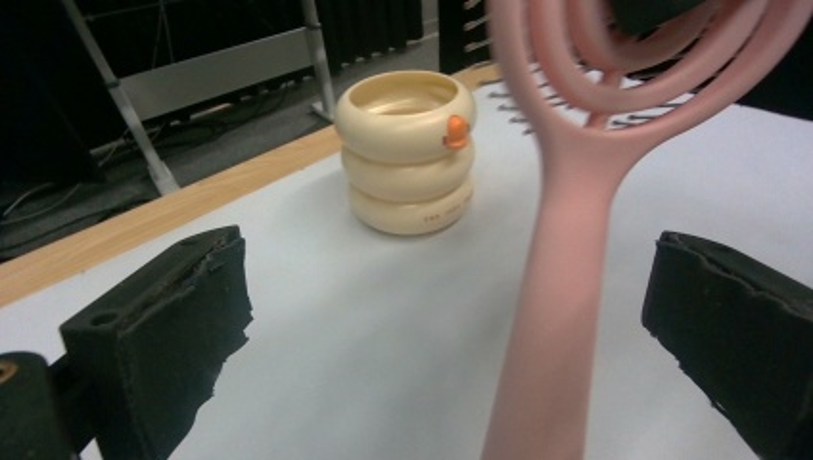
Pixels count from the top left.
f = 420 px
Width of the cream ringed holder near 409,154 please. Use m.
Roughly 0.097 m.
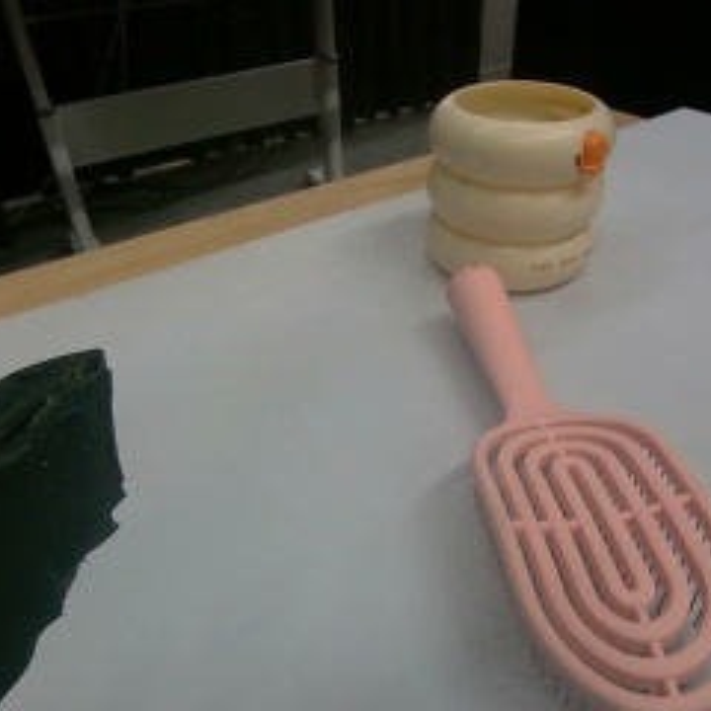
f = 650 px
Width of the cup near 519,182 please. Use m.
Roughly 0.097 m.
